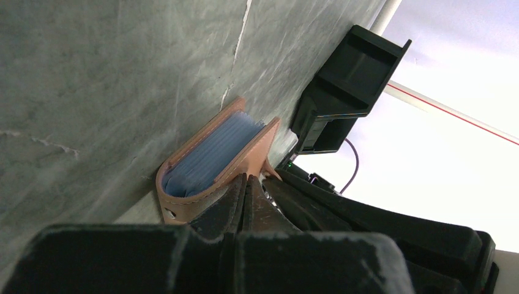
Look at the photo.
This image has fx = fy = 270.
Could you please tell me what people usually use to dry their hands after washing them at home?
A towel
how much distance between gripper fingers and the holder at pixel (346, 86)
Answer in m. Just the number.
0.218
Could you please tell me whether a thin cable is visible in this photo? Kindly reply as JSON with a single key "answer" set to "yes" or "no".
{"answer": "yes"}
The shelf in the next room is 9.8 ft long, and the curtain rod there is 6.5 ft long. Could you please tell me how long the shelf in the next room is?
9.8 ft
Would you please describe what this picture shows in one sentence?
A black gripper reaches toward a brownish-orange holder with bluish contents on a grey, veined surface, with a black object and a white area beyond.
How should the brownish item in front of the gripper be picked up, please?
Gently, keeping its contents in place
